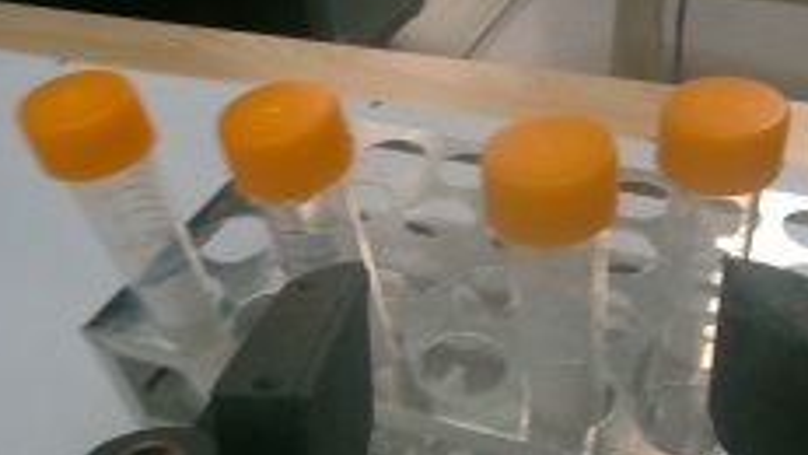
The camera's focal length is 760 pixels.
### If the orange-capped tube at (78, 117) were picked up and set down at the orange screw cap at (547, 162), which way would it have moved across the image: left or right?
right

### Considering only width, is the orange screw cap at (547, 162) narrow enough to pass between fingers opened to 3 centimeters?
Yes.

